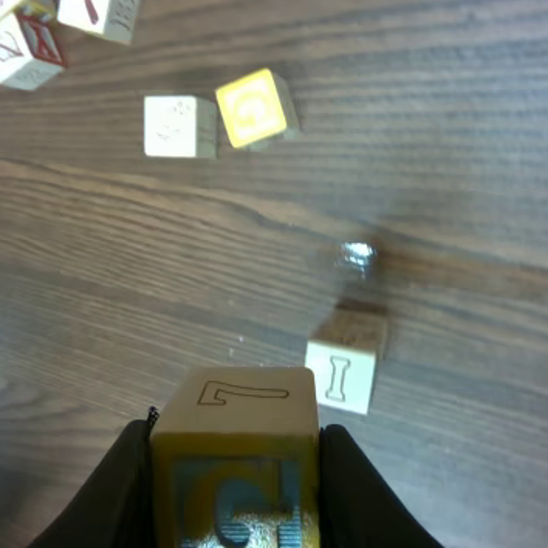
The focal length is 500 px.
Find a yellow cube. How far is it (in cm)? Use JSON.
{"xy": [253, 98], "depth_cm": 24.4}
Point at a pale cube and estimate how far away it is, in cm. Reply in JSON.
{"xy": [22, 53], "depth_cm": 28.4}
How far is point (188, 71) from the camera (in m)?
0.284
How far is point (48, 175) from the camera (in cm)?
32.8
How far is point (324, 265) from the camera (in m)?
0.277
